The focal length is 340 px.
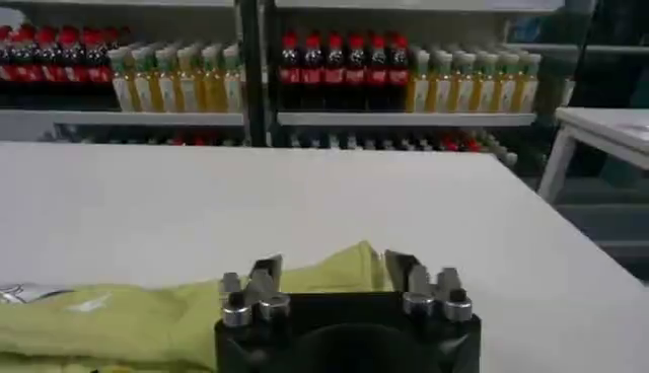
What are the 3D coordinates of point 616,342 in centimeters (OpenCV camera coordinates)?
(23.3, 12.1, 27.0)

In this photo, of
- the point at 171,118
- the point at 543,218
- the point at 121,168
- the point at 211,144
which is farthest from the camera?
the point at 211,144

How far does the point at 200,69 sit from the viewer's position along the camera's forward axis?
1105 mm

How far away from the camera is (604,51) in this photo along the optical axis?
1.735 meters

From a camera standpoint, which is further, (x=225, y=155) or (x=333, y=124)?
(x=333, y=124)

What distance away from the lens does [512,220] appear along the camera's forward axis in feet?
1.433

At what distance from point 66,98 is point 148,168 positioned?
860mm

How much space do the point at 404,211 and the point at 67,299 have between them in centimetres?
37.0

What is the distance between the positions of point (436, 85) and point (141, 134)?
1.155m

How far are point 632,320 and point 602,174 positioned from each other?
2.321 m

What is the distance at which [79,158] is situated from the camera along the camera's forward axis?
58.8cm

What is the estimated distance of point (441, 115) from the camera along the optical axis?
3.709 ft

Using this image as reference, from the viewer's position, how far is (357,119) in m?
1.127

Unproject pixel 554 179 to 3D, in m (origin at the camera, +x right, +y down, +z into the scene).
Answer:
(0.711, -0.041, 1.049)

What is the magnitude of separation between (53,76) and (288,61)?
0.762 meters

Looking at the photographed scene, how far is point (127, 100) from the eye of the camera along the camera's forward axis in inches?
43.82

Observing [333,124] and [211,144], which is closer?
[333,124]

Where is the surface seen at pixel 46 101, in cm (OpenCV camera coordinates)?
(-94.9, -30.6, 111.5)

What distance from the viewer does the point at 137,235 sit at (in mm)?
387

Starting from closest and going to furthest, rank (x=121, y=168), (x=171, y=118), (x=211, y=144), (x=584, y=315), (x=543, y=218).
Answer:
(x=584, y=315) → (x=543, y=218) → (x=121, y=168) → (x=171, y=118) → (x=211, y=144)

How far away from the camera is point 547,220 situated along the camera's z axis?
0.439 m

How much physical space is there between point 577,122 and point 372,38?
0.653 meters

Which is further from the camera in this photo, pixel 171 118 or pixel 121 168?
pixel 171 118
